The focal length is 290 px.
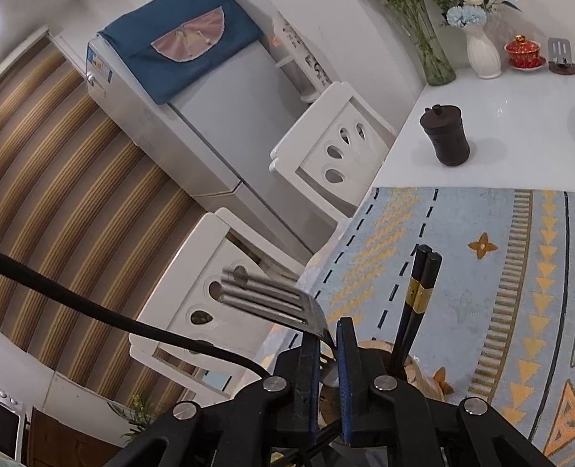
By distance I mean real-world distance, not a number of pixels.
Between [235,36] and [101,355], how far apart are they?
1.650 metres

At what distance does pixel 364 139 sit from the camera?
2.290 feet

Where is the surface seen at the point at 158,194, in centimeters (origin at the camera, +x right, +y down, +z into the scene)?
(-69.3, -21.4, 143.4)

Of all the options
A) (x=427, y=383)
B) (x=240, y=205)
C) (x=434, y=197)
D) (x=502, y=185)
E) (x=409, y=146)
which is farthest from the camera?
(x=240, y=205)

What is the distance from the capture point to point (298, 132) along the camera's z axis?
0.602 m

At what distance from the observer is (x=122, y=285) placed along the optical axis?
1.351 meters

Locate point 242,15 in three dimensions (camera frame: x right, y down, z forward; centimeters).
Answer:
(-20.3, -85.5, 89.6)

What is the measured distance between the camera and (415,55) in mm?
687

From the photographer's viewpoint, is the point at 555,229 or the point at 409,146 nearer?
the point at 555,229

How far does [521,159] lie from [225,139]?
89.6 cm

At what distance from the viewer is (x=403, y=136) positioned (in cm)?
62.3

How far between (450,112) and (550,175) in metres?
0.201

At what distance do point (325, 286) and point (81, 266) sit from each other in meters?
1.360

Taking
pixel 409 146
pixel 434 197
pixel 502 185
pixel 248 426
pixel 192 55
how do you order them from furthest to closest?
pixel 192 55 → pixel 409 146 → pixel 434 197 → pixel 502 185 → pixel 248 426

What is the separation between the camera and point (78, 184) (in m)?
1.180

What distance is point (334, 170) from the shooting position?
642mm

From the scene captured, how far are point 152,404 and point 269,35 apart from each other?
6.638ft

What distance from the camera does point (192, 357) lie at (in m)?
0.542

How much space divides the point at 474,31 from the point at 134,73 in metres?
0.976

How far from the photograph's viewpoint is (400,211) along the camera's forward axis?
470mm

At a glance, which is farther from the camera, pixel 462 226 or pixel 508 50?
pixel 508 50

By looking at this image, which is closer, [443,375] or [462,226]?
[443,375]

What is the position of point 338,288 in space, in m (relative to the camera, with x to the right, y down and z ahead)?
(0.078, 0.085, 0.436)
